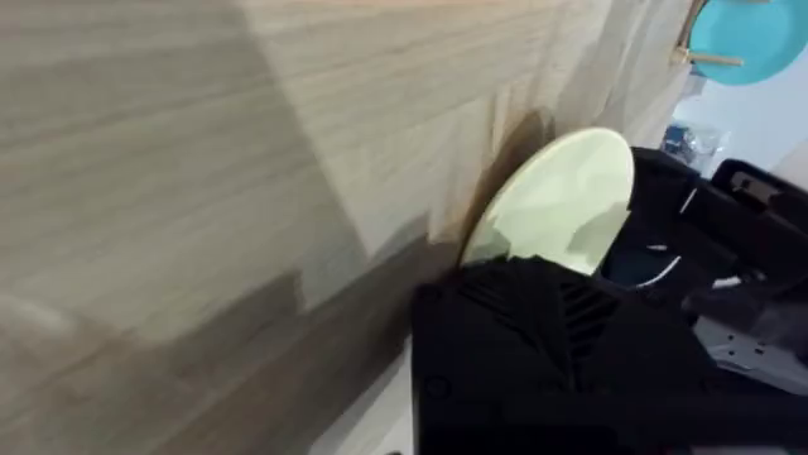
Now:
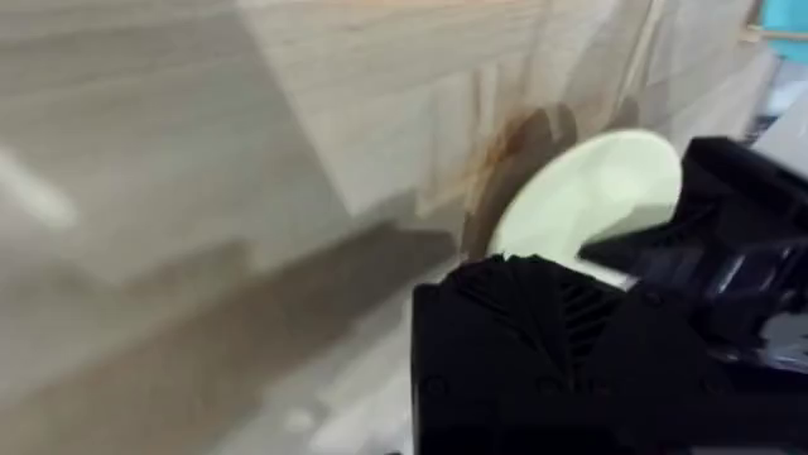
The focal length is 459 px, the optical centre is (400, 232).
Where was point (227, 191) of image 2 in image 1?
[259, 244]
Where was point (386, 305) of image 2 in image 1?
[394, 345]
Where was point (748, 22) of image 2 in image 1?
[677, 44]
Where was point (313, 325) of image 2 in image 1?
[327, 380]
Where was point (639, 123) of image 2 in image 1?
hidden
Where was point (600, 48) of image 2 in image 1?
[584, 69]
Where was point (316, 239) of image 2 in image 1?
[339, 286]
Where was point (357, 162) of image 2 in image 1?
[386, 197]
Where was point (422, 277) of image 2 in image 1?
hidden
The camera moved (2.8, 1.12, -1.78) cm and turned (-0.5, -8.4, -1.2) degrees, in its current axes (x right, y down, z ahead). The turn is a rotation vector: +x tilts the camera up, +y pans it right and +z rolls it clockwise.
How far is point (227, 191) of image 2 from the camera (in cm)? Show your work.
In image 1: (259, 244)
Lens distortion: small
Corrected for the turn = (259, 244) rotated by (0.5, 8.4, 1.2) degrees = (330, 237)
Disparity in x = 330 - 227 = 103 px
Pixels from centre = 330 - 400 = -70 px
Depth = (focal length · move right - pixels from centre · move ahead) / disparity = (459 · 2.8 - (-70) · (-1.78)) / 103 = (1285.2 - 124.6) / 103 = 1160.6 / 103 = 11.3 cm
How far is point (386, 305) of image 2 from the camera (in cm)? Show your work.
In image 1: (394, 345)
Lens distortion: small
Corrected for the turn = (394, 345) rotated by (0.5, 8.4, 1.2) degrees = (459, 342)
Disparity in x = 459 - 386 = 73 px
Pixels from centre = 459 - 400 = 59 px
Depth = (focal length · move right - pixels from centre · move ahead) / disparity = (459 · 2.8 - 59 · (-1.78)) / 73 = (1285.2 - (-105.02)) / 73 = 1390.22 / 73 = 19.0 cm
